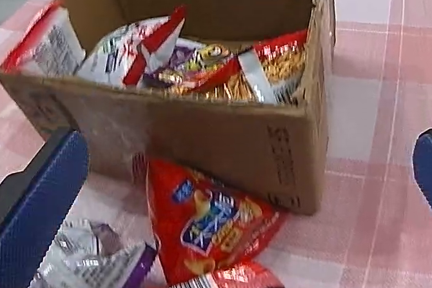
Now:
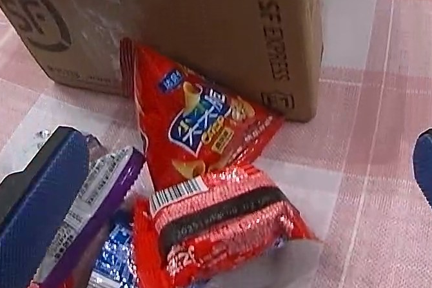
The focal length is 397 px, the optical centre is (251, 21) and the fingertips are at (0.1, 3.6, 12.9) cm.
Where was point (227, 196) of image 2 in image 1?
out of view
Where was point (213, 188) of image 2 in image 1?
[223, 287]
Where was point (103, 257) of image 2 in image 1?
out of view
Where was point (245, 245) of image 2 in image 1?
out of view
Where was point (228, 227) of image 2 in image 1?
out of view
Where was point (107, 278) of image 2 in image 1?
out of view
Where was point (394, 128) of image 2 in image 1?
[396, 220]
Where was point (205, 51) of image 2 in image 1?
[214, 158]
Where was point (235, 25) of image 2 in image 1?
[243, 141]
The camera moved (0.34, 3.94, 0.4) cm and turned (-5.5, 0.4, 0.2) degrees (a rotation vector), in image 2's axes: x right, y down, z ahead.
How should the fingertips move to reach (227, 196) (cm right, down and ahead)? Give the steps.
Same point in image 1: out of view, so can't triangulate
Depth by eye ≈ 16.9 cm
Right of the camera ≈ -1.1 cm
Down from the camera ≈ 8.0 cm
Offset = (right, down, depth) - fingertips = (-1.1, 8.0, 16.9) - (0.1, 3.6, 12.9) = (-1.2, 4.4, 4.0) cm
Would the fingertips close on that exact spot? no
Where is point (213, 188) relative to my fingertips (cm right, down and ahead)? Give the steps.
Same point in image 1: (223, 287)
Lens distortion: too large to triangulate
Depth by eye ≈ 17.7 cm
Right of the camera ≈ -1.8 cm
Down from the camera ≈ 8.0 cm
Offset = (right, down, depth) - fingertips = (-1.8, 8.0, 17.7) - (0.1, 3.6, 12.9) = (-1.9, 4.4, 4.8) cm
Would the fingertips close on that exact spot? no
